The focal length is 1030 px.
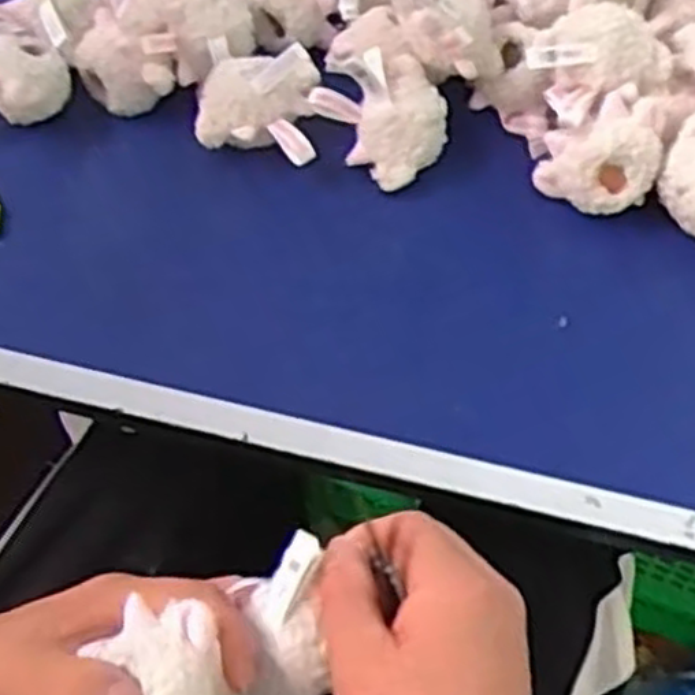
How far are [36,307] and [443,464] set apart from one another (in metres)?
0.226

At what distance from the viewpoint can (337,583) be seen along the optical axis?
1.340ft

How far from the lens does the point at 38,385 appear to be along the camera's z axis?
51.6 cm

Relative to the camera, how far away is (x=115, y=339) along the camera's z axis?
0.525m

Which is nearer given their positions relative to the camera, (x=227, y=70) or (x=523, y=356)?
(x=523, y=356)

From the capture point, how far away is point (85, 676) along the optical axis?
1.221 feet

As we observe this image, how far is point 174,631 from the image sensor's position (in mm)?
387

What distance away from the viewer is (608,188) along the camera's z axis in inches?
22.05

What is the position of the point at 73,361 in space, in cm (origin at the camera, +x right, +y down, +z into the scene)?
(-13.9, 0.7, 52.3)

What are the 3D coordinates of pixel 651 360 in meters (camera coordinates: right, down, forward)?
(0.156, 0.007, 0.529)

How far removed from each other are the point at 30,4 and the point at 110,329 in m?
0.225

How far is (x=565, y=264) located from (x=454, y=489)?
0.150m

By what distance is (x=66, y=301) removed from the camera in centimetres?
54.0

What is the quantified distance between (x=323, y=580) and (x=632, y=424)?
18.9cm

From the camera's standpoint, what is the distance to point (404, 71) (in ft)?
1.961

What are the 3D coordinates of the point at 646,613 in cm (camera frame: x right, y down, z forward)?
(26.7, 23.7, 92.1)

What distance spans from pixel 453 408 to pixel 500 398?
25 millimetres

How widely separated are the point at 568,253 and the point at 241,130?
19.6 cm

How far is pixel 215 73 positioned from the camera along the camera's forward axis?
1.943 ft

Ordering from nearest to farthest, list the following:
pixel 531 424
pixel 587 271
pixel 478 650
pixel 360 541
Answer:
1. pixel 478 650
2. pixel 360 541
3. pixel 531 424
4. pixel 587 271

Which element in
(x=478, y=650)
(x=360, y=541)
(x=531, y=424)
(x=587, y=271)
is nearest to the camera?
(x=478, y=650)

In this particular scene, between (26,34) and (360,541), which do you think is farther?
(26,34)
